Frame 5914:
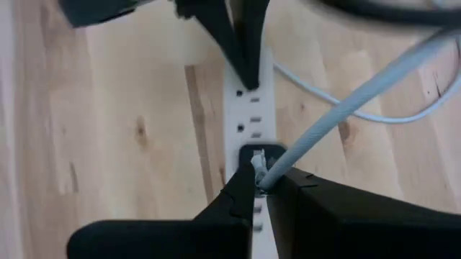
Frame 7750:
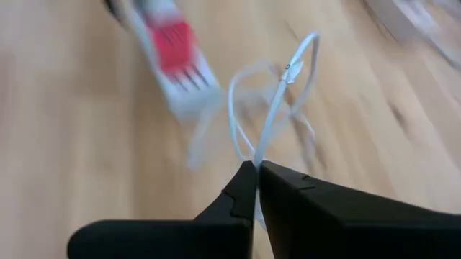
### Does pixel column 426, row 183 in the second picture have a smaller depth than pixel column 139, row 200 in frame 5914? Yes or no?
No

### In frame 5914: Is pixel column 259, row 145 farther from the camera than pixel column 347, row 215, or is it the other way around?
pixel column 259, row 145

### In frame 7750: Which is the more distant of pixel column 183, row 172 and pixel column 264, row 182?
pixel column 183, row 172

